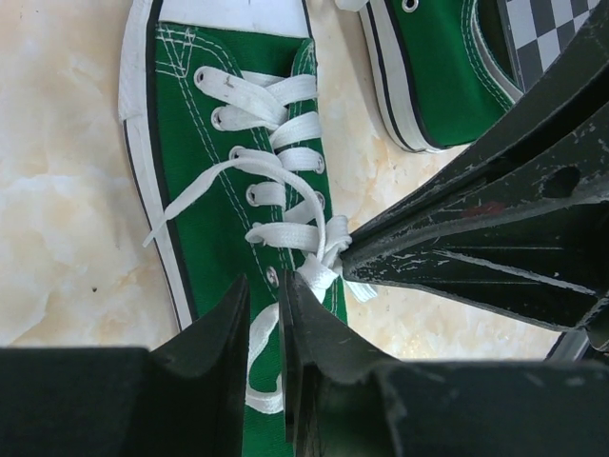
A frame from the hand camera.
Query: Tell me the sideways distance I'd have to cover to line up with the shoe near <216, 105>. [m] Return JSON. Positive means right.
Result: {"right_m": -0.022}
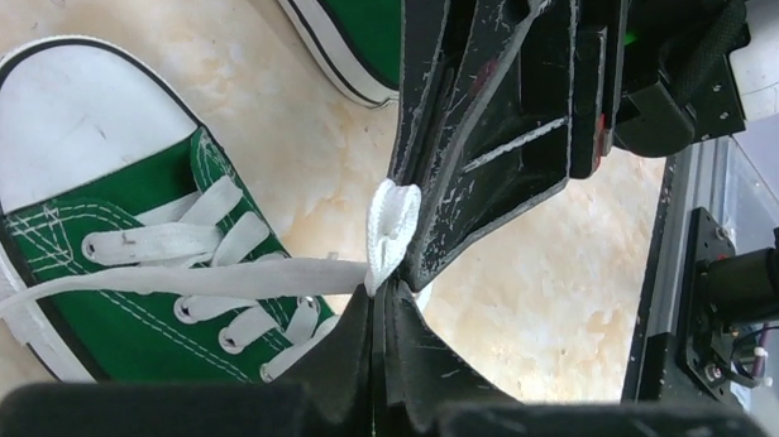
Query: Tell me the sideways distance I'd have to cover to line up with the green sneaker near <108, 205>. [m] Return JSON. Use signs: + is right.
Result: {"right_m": -0.088}
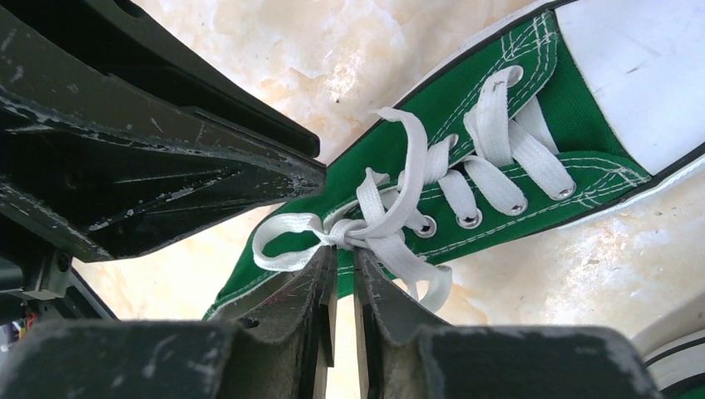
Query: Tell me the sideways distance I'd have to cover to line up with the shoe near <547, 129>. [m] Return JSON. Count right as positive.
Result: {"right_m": 0.076}
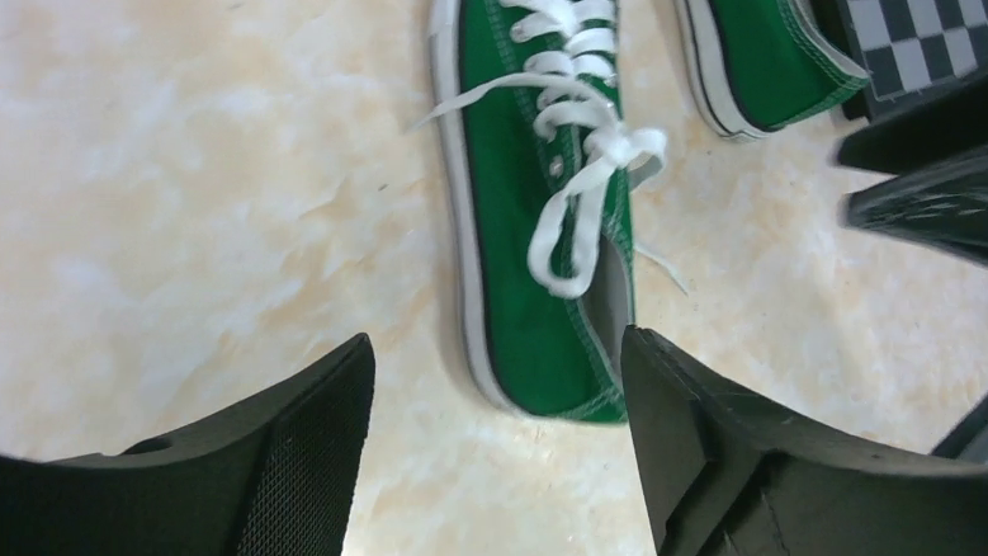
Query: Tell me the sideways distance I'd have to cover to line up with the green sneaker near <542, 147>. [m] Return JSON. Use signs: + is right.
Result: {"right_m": 0.016}
